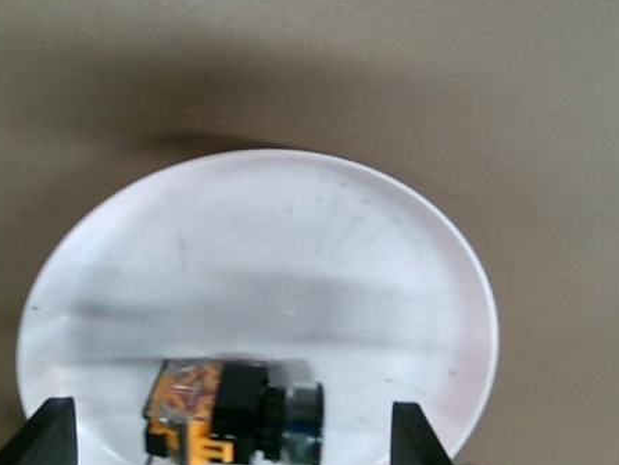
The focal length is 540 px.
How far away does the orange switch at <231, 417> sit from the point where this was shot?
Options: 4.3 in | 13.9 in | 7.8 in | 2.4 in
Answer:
7.8 in
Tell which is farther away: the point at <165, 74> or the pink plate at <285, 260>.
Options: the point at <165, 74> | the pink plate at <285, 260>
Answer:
the pink plate at <285, 260>
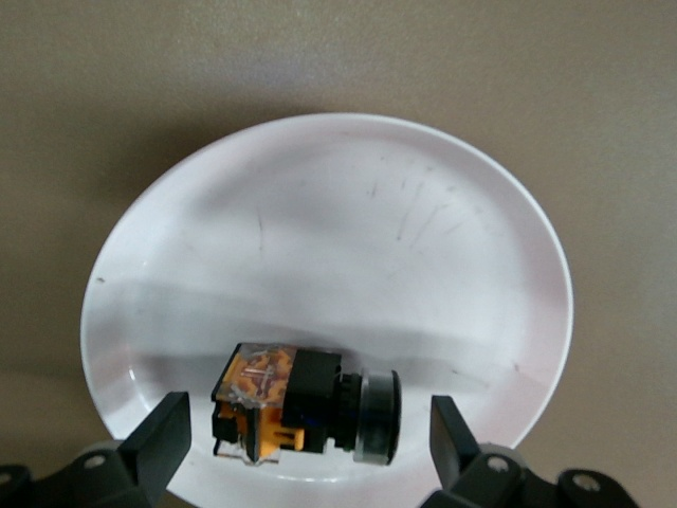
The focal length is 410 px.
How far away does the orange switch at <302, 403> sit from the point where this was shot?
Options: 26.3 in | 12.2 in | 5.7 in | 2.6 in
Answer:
5.7 in
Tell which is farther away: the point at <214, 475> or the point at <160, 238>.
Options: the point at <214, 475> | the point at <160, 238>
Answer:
the point at <214, 475>
